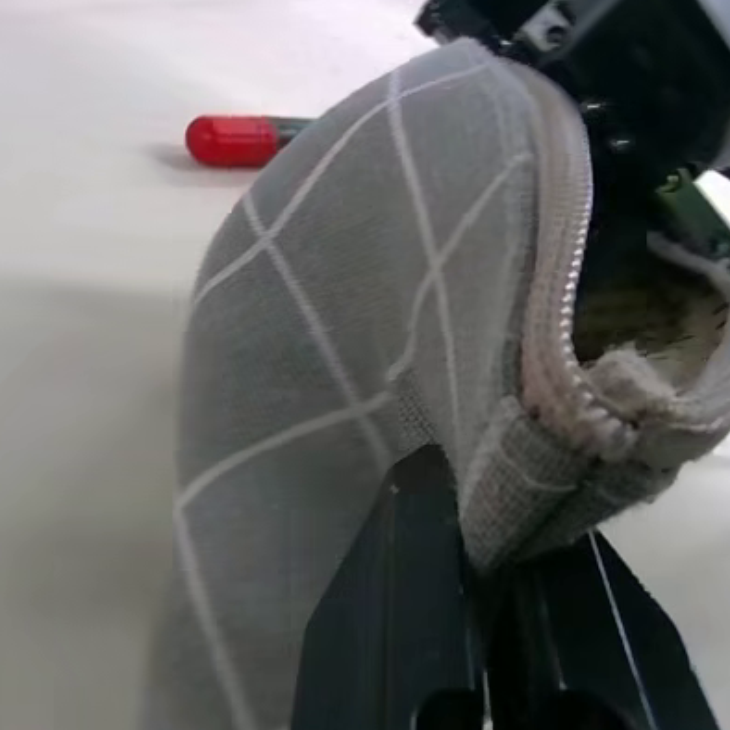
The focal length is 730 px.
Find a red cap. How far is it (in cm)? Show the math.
Location: (221, 141)
Edge pixels: (232, 117), (232, 165)
Size in pixels = 165 − 117 = 48 px
Actual size ≈ 1.7 cm
Depth = focal length × actual size / size in pixels = 730 × 1.7 / 48 = 25.9 cm
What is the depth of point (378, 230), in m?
0.112
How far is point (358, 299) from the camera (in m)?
0.114
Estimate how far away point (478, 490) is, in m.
0.065
